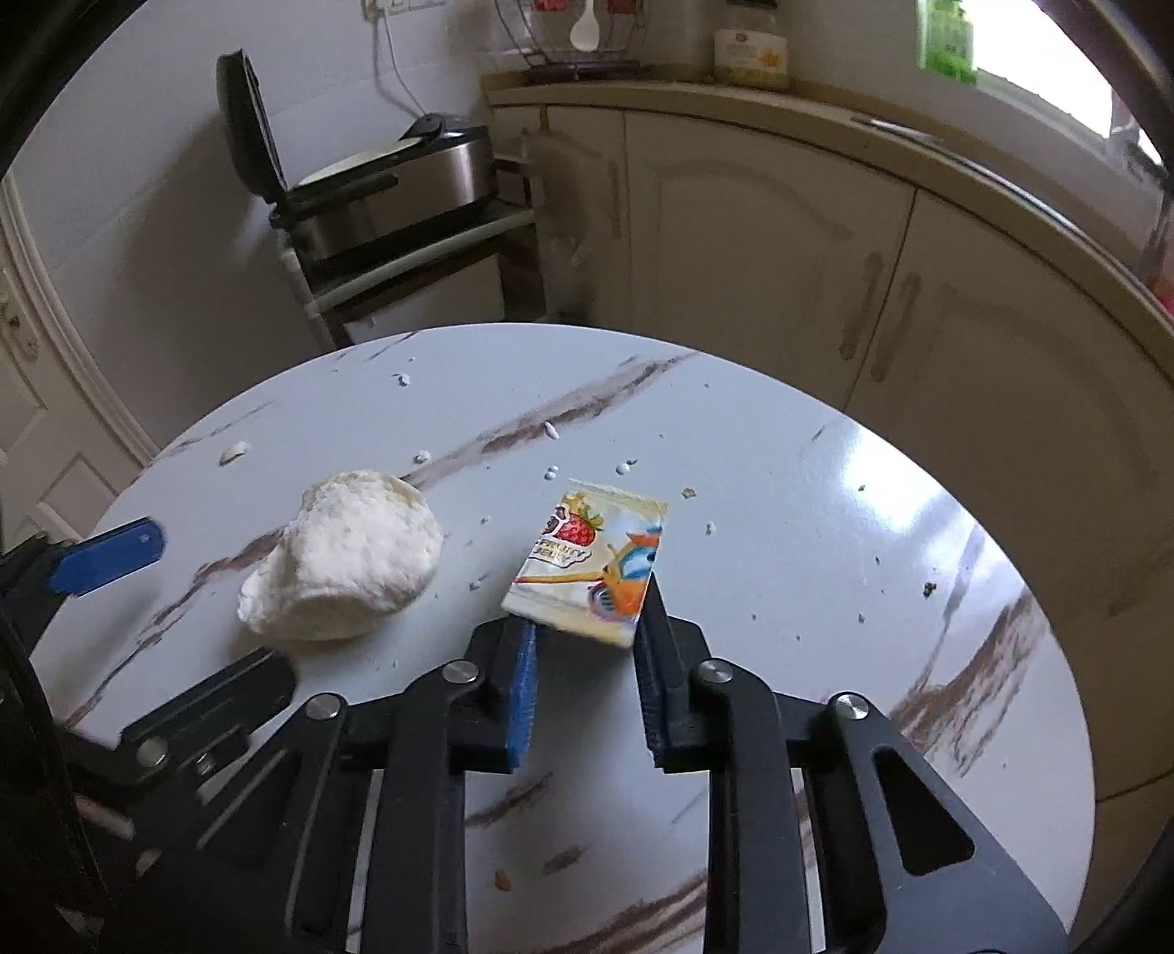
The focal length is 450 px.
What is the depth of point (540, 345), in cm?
21.9
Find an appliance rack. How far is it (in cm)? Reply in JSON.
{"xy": [412, 243], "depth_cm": 64.1}
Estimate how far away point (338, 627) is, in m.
0.12
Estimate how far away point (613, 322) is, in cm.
86.0
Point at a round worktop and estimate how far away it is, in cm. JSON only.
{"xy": [844, 514], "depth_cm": 14.6}
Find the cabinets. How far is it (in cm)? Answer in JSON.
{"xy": [771, 243], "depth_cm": 47.2}
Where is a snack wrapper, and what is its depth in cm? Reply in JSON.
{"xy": [588, 562], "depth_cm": 10.6}
